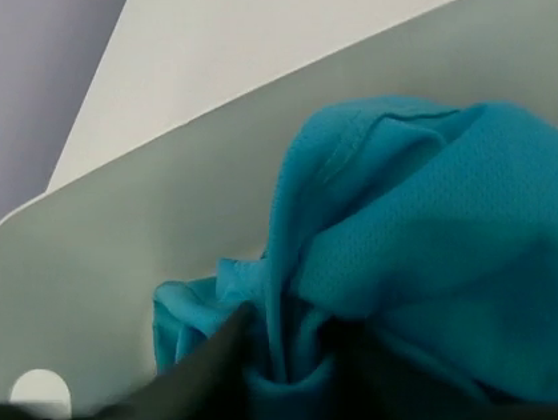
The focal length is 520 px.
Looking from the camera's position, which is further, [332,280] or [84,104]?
[84,104]

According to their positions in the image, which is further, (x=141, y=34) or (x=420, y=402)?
(x=141, y=34)

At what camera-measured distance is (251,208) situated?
25.1 centimetres

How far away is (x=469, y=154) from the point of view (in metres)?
0.115

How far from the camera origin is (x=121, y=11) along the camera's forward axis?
0.494 metres

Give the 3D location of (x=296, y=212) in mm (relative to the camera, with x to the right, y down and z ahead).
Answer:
(4, 1, 117)

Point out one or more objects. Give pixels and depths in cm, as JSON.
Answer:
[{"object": "t-shirt", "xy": [474, 274], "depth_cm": 11.8}]

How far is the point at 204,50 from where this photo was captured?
0.396 metres

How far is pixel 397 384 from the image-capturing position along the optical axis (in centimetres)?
8.5

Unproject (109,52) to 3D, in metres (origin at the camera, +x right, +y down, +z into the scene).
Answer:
(-0.140, -0.129, 0.447)

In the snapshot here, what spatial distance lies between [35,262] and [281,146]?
0.123 meters

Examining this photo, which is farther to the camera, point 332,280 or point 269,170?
point 269,170

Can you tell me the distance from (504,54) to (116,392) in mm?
244

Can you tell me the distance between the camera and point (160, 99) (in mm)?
397

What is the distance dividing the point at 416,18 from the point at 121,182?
0.131m

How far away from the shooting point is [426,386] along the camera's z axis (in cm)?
8.5

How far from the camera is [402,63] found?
188mm

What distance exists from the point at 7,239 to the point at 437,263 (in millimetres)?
190
